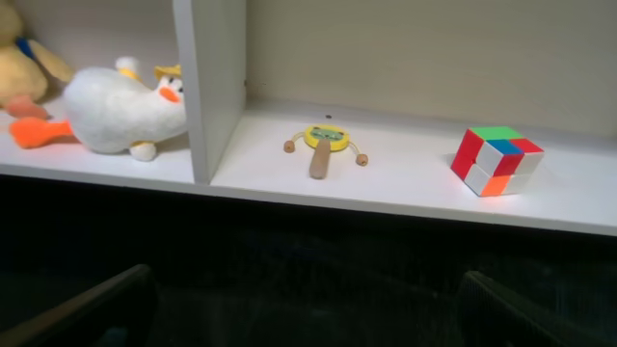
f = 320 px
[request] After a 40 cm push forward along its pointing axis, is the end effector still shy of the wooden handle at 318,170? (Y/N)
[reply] N.
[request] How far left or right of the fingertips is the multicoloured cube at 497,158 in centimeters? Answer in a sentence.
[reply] The lateral move that lines the hand up with the multicoloured cube at 497,158 is 16.3 cm to the right.
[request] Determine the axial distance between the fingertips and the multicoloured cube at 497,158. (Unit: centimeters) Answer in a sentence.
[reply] Projected onto the approach axis, the distance from the fingertips to the multicoloured cube at 497,158 comes to 17.8 cm.
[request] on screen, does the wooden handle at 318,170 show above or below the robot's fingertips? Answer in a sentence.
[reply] The wooden handle at 318,170 appears above the robot's fingertips in the camera image.
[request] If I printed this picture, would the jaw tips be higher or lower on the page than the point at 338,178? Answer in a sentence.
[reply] In the picture, the jaw tips appear lower than the point at 338,178.
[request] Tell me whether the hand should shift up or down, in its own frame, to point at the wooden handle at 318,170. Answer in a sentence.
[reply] In gripper coordinates, pointing straight at the wooden handle at 318,170 requires the gripper to move down.
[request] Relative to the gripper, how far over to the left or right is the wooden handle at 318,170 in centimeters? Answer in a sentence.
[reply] The arm's lateral step to align the jaws with the wooden handle at 318,170 is 0.7 cm to the right.
